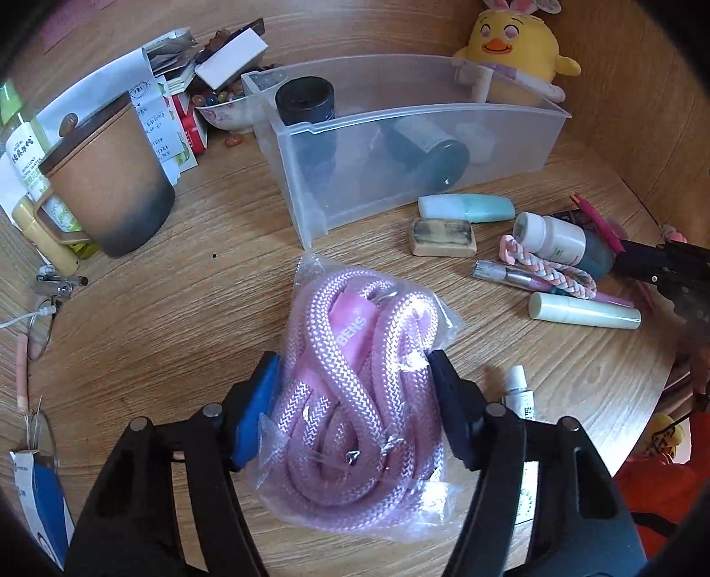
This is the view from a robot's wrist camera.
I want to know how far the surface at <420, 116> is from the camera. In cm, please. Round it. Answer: roughly 12 cm
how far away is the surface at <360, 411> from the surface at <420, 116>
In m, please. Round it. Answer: roughly 0.14 m
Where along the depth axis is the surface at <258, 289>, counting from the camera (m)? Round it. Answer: roughly 0.15 m
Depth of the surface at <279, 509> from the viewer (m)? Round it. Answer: roughly 0.07 m
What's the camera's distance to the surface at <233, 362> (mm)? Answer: roughly 125 mm
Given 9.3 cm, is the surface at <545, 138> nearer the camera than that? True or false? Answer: false
